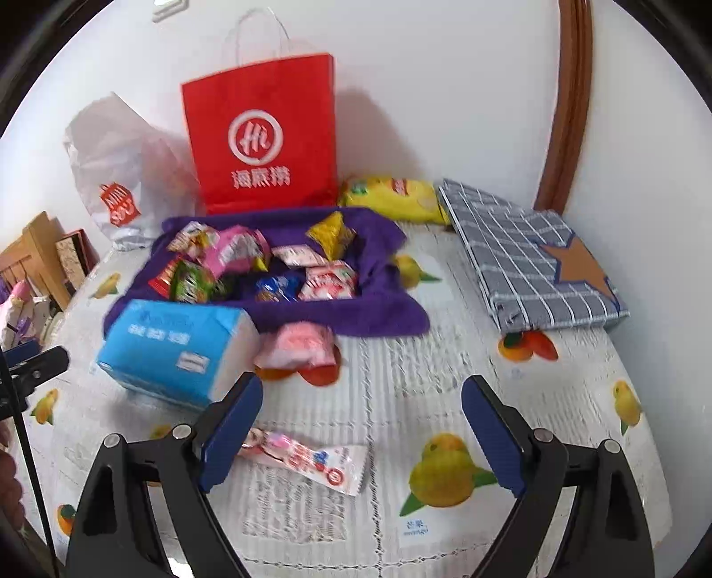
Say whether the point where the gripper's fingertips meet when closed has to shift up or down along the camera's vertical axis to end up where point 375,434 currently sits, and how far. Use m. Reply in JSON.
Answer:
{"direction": "down", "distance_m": 0.069}

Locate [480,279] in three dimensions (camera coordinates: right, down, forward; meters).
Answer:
(0.139, -0.027, 0.300)

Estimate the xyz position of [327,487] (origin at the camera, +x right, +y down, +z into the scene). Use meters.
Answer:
(-0.025, 0.137, 0.168)

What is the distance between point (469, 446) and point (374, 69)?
553 millimetres

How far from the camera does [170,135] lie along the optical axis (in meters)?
0.381

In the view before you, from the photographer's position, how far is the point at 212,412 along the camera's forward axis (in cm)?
7.4

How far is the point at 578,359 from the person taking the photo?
0.244 metres

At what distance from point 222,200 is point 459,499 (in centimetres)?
49.7

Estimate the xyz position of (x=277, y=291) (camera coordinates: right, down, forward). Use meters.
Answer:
(-0.092, -0.011, 0.286)

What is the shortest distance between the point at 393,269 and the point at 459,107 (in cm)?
37.5

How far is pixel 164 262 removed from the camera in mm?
318

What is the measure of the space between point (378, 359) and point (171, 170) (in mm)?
454

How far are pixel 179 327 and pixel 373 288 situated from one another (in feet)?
0.618

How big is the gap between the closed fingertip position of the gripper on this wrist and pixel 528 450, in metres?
0.084

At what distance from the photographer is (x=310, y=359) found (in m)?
0.233

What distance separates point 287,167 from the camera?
1.165ft

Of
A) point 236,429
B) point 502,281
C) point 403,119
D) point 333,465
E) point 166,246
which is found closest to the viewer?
point 236,429

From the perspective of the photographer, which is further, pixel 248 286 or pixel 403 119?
pixel 403 119

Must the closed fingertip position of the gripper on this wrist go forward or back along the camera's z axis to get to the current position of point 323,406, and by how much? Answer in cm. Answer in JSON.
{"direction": "forward", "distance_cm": 8.9}

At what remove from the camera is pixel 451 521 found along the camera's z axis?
0.470 ft

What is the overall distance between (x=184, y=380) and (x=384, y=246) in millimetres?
271

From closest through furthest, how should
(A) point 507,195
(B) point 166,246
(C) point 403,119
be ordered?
1. (B) point 166,246
2. (C) point 403,119
3. (A) point 507,195

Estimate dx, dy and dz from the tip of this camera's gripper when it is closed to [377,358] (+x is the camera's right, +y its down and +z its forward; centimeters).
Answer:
(1.3, 1.6, 12.5)

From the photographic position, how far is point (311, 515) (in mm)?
150

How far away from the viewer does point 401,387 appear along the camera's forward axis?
23.2cm

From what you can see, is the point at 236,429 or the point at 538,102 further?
the point at 538,102

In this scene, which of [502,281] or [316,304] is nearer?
[316,304]
